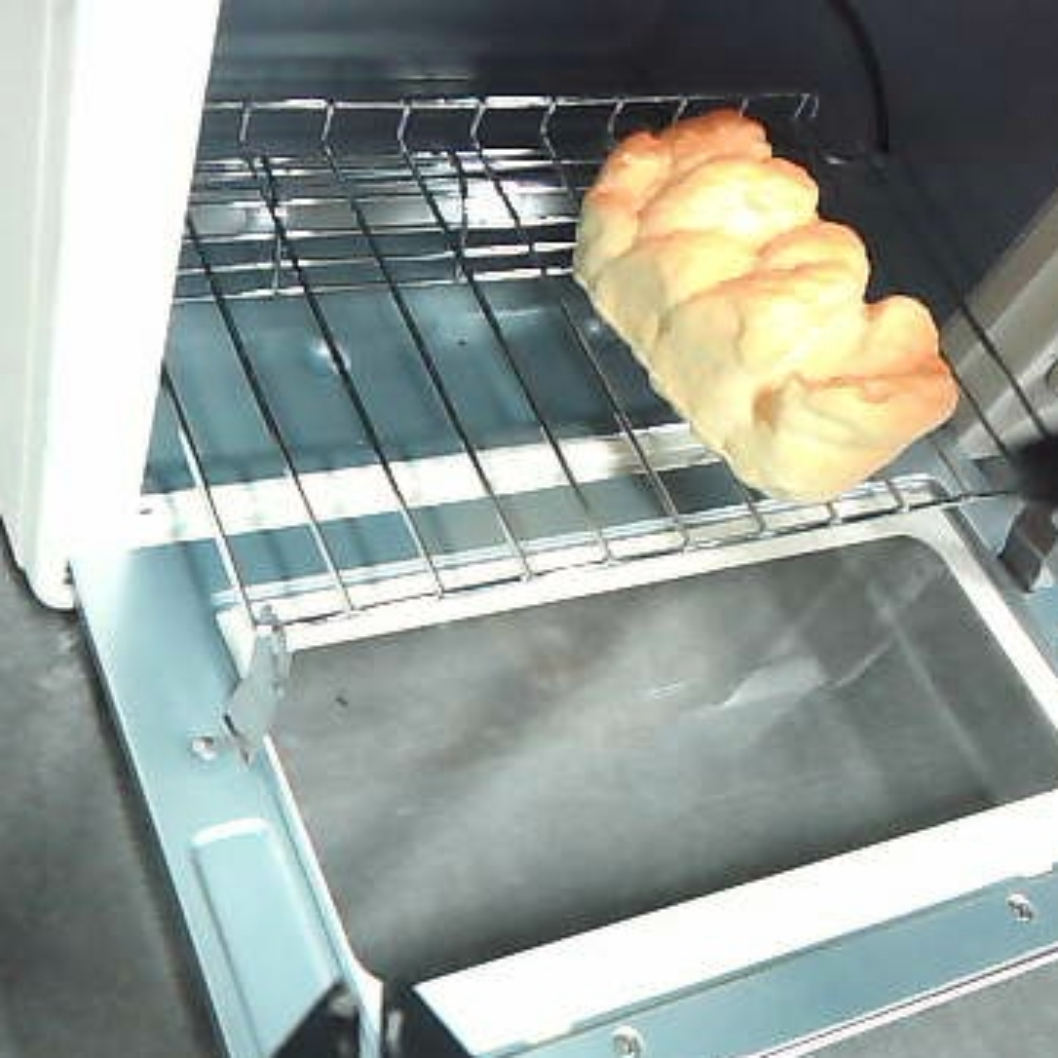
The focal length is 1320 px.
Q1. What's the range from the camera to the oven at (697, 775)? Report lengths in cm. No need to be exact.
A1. around 39 cm

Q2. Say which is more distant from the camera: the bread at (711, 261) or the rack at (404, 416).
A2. the rack

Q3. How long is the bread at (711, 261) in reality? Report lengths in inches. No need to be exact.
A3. around 5 in

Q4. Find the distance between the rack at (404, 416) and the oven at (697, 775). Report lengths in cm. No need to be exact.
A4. around 14 cm

